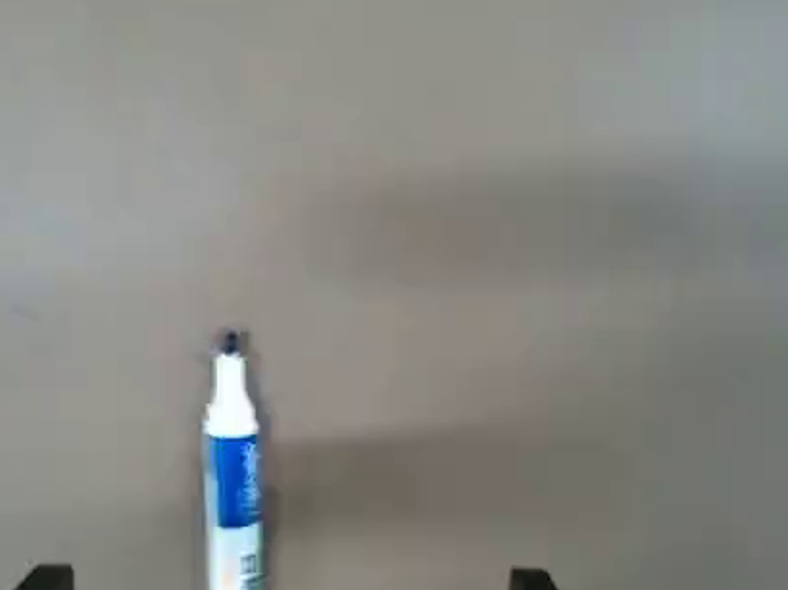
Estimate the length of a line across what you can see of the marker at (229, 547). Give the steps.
True span ~ 1.8 cm
Opposite edges: (206, 548), (264, 546)
Apparent span = sqrt((264 - 206)**2 + (548 - 546)**2) = 58 px
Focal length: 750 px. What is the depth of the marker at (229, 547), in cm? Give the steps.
Distance from the camera = focal length * true span / apparent span = 750 * 1.8 / 58 = 23.3 cm
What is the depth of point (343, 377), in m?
0.24
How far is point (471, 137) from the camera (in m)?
0.23
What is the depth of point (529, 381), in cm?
23.7
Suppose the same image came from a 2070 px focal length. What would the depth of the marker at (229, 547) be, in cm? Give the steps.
Distance from the camera = focal length * true span / apparent span = 2070 * 1.8 / 58 = 64.2 cm
